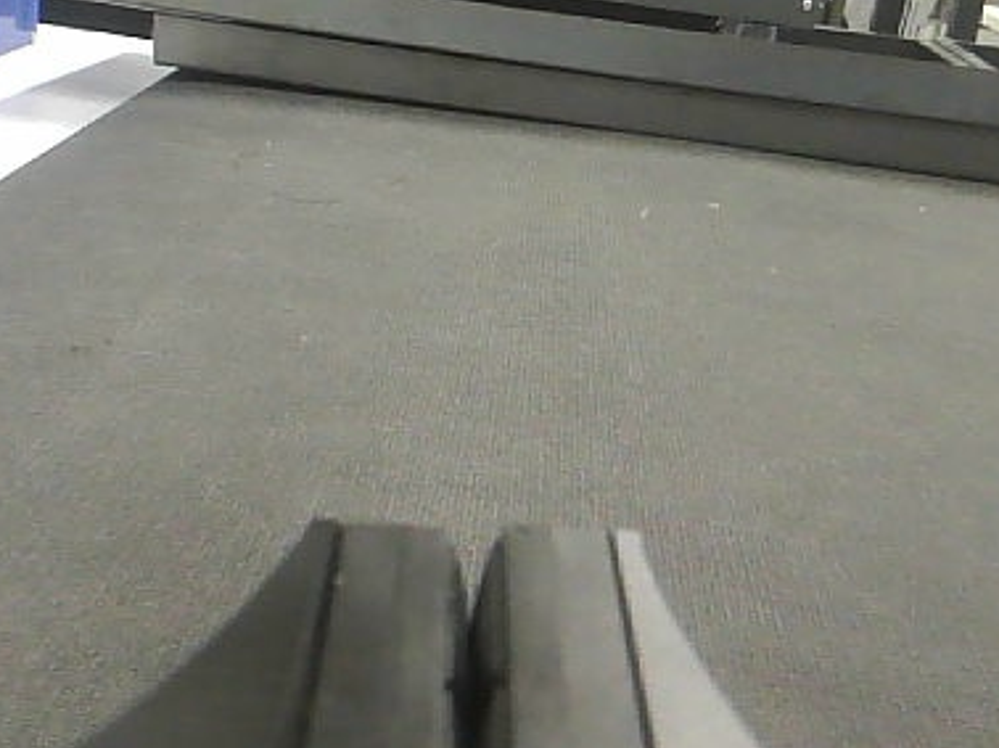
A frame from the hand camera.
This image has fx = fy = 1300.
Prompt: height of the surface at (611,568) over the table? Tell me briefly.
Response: Measured up from the table, the surface at (611,568) is at 6.1 inches.

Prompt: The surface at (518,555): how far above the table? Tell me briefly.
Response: The surface at (518,555) is 6.1 inches above the table.

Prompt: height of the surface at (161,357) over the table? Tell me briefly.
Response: Relative to the table, the height of the surface at (161,357) is 0.0 inches.

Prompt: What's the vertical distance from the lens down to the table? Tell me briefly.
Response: The lens's height over the table is 8.3 inches.

